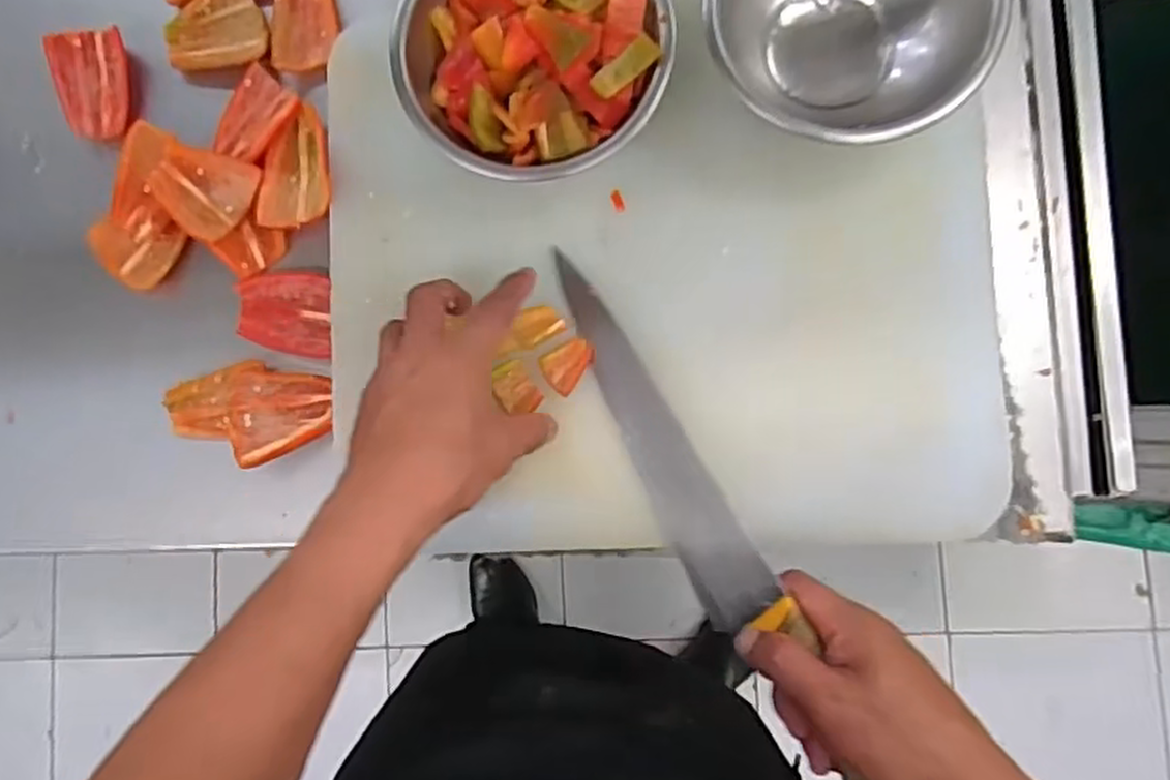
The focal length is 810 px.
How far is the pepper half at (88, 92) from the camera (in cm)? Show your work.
Opposite edges: (105, 27), (105, 143)
Physical span: about 7.9 cm
Apparent span = 143 - 27 = 116 px
Depth = focal length * physical span / apparent span = 810 * 7.9 / 116 = 55.2 cm
